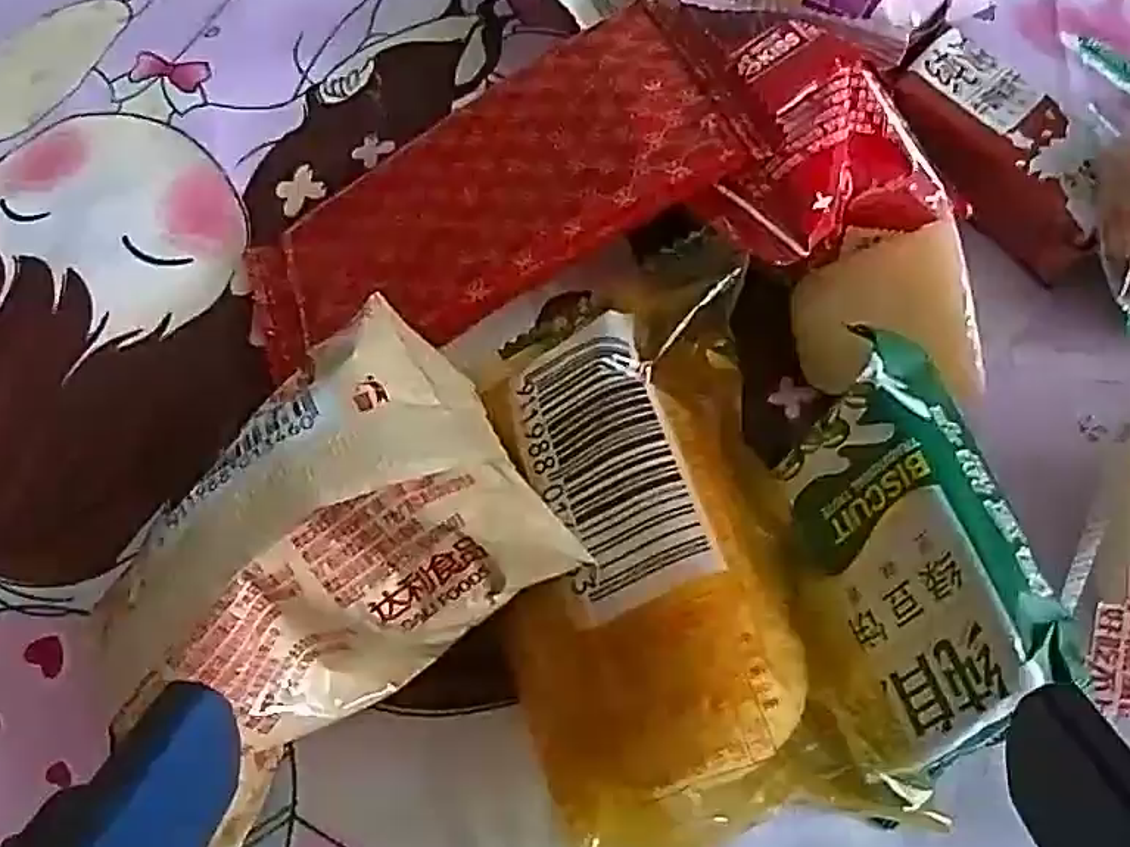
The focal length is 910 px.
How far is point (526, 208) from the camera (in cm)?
17.7
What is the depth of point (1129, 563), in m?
0.142
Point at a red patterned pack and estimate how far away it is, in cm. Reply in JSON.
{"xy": [626, 120], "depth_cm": 17.6}
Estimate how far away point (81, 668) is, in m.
0.162
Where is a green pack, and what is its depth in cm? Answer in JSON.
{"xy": [914, 545], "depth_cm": 14.1}
